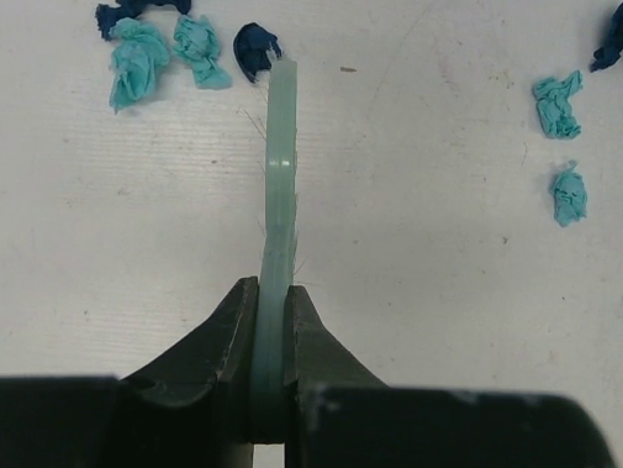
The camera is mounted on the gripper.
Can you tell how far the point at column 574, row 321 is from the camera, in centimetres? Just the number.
41.2
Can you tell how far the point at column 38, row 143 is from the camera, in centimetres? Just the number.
35.0
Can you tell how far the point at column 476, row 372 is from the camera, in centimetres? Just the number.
40.6
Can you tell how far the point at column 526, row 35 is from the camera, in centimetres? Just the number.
38.5
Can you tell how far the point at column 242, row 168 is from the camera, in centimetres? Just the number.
36.9
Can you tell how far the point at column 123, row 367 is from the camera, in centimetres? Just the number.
37.2
